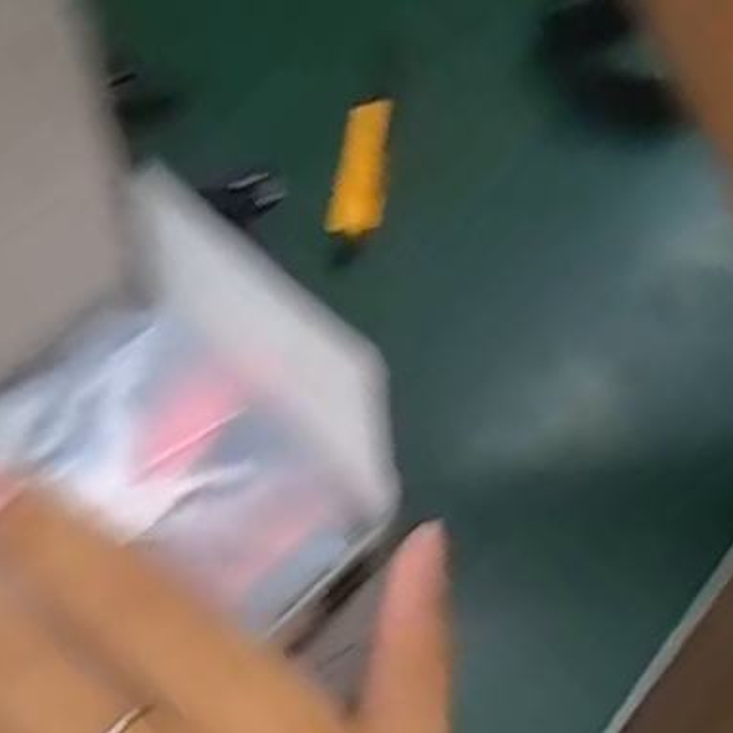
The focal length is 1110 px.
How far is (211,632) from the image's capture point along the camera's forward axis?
0.217 m

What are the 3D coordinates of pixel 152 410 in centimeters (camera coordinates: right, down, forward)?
(-4.8, 1.0, 24.8)

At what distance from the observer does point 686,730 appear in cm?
117.7

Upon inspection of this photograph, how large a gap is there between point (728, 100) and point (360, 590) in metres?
0.165

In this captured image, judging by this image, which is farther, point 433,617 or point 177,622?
point 433,617

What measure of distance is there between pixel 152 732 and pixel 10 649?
1.28 inches

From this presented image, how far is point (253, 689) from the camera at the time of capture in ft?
0.696

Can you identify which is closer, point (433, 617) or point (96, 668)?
point (96, 668)

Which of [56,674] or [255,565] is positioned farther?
[255,565]

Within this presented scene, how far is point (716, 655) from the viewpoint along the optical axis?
3.811 ft

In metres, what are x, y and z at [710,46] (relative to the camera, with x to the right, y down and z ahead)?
(0.090, -0.083, 0.291)

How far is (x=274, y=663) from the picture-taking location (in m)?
0.220

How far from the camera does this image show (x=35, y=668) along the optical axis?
0.687ft

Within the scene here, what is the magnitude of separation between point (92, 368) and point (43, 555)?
0.048m

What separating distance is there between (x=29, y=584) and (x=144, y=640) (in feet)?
0.085

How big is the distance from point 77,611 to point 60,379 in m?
0.058

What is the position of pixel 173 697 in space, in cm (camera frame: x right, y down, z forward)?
(-3.7, 6.3, 20.8)

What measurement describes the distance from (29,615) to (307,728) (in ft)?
0.191

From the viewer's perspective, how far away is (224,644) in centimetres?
21.7

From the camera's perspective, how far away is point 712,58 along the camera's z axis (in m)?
0.294

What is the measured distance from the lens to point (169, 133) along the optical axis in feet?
1.645
